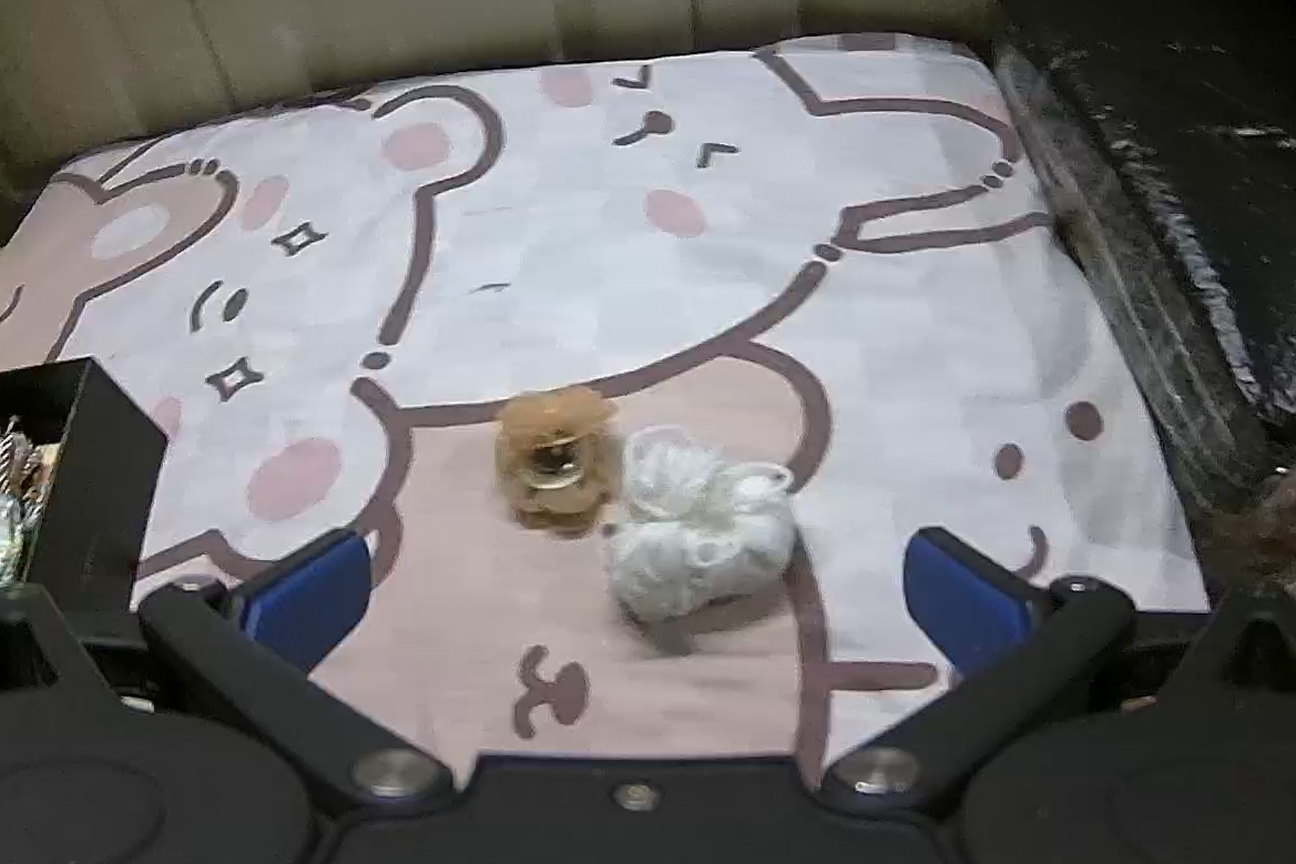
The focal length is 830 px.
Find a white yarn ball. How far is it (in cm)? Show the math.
Position in the image: (710, 530)
Opposite edges: (627, 518), (792, 547)
Apparent size = √((792 - 627)² + (547 - 518)²) = 168 px
True size ≈ 6.0 cm
Depth = focal length × true size / apparent size = 830 × 6.0 / 168 = 29.6 cm
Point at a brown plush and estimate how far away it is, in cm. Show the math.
Position in the image: (555, 440)
Opposite edges: (553, 392), (562, 527)
Apparent size = √((562 - 553)² + (527 - 392)²) = 135 px
True size ≈ 5.5 cm
Depth = focal length × true size / apparent size = 830 × 5.5 / 135 = 33.8 cm
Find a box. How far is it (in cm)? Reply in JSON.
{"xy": [81, 556], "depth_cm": 29.0}
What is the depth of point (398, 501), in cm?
34.0
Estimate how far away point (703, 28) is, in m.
0.53
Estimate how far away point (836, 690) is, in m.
0.27
